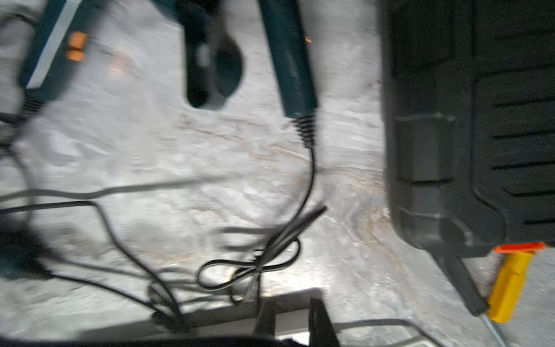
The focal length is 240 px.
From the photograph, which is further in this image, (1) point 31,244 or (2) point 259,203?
(1) point 31,244

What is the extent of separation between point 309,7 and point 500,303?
306 millimetres

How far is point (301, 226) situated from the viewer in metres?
0.24

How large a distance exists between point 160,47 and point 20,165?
189mm

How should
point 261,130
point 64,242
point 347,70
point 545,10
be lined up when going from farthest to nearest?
point 64,242 → point 261,130 → point 347,70 → point 545,10

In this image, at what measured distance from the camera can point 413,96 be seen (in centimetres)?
14.1

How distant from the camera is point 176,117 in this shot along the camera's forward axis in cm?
24.0

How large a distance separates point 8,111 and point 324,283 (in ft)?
1.16

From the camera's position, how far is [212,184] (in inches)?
9.67

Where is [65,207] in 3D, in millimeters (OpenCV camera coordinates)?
(-220, 33, 270)

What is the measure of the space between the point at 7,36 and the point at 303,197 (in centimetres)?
30.1

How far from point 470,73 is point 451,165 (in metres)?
0.05

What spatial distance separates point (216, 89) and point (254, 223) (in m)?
0.12

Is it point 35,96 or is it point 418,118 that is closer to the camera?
point 418,118

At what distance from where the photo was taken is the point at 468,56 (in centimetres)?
13.4

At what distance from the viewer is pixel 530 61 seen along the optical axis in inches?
5.13

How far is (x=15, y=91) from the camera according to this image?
0.26 meters

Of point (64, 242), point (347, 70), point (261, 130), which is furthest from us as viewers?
point (64, 242)

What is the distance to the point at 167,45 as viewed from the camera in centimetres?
23.0

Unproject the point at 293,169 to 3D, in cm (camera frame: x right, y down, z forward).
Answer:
(1.7, -0.4, 23.3)

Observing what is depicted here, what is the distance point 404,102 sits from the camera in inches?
5.60

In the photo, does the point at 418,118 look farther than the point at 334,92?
No

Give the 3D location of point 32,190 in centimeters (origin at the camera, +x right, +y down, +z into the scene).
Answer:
(-25.3, 1.7, 27.1)
